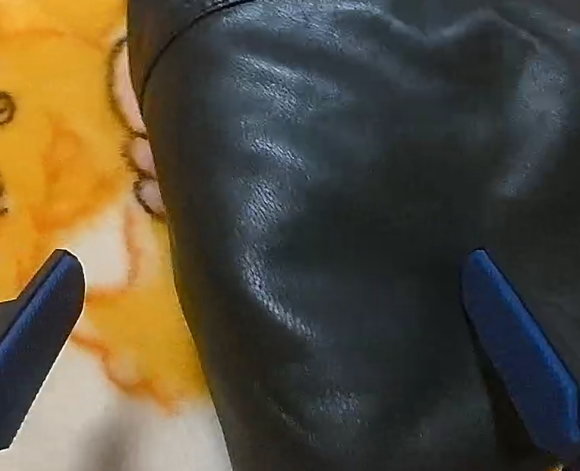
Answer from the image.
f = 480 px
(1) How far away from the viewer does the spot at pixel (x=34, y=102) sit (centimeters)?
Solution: about 21.9cm
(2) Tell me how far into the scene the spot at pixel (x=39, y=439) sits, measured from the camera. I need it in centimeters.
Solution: about 14.8cm
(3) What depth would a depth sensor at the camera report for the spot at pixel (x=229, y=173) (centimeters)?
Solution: about 11.6cm
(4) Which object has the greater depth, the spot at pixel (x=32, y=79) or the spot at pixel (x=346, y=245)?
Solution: the spot at pixel (x=32, y=79)
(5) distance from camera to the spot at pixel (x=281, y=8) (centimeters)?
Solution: about 12.9cm
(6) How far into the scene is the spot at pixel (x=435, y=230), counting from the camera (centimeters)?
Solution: about 11.8cm
